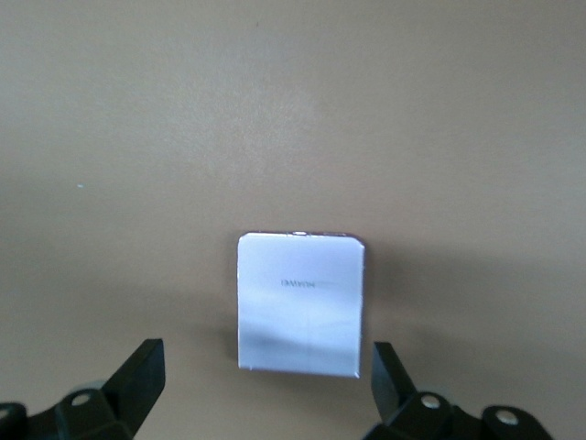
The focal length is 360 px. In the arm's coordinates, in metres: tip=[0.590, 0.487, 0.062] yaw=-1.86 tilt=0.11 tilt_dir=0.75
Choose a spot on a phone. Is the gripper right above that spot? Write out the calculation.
Phone: at (299, 279)
Spot straight below the gripper: (283, 318)
Offset right in the image ≈ 0.010 m
Offset up in the image ≈ 0.024 m
Image right, in the arm's axes = (cos(yaw), sin(yaw)) = (cos(-1.86), sin(-1.86)) = (-0.285, -0.958)
Image up, in the arm's axes = (-sin(yaw), cos(yaw)) = (0.958, -0.285)
Move = offset right × image right + offset up × image up = 0.010 × (-0.285, -0.958) + 0.024 × (0.958, -0.285) = (0.020, -0.016) m
New position = tip + move = (0.590, 0.487) + (0.020, -0.016) = (0.610, 0.471) m
Length of the move = √(0.020² + (-0.016)²) = 0.026 m
Lined up (within 0.02 m)? 0.026 ≥ 0.02, so no
